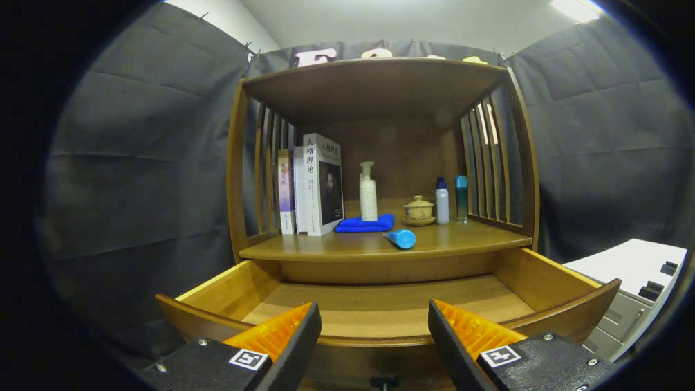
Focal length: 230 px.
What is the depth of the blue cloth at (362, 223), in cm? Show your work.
True span ≈ 13.8 cm
Endpoints: (338, 224), (394, 222)
Span in pixels = √((394 − 338)² + (224 − 222)²) = 56 px
Distance from the camera = focal length × true span ÷ span in pixels = 230 × 13.8 ÷ 56 = 56.7 cm
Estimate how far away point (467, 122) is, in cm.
60.4
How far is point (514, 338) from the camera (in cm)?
7.7
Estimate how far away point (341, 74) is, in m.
0.38
